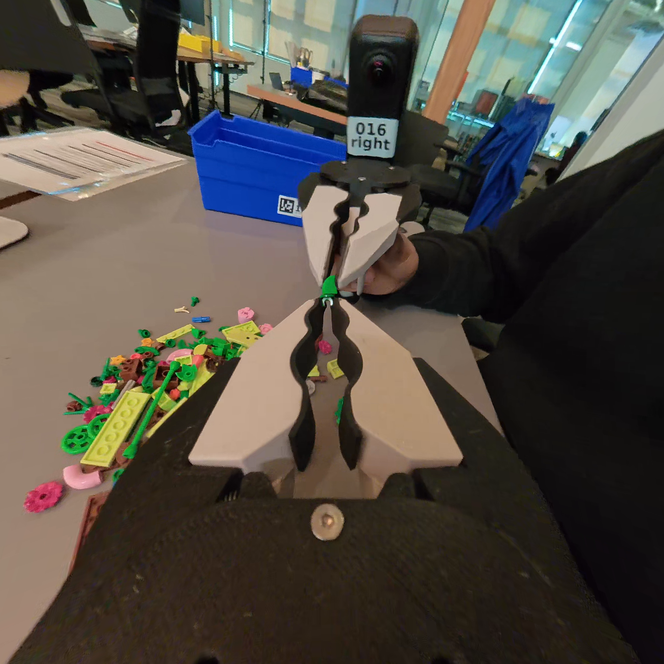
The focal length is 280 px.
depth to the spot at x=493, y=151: 180 centimetres
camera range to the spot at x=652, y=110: 192 centimetres
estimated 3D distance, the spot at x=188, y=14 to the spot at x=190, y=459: 594 centimetres
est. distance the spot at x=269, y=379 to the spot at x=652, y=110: 328 centimetres
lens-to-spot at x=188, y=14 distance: 373 centimetres
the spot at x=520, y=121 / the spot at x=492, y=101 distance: 423 centimetres
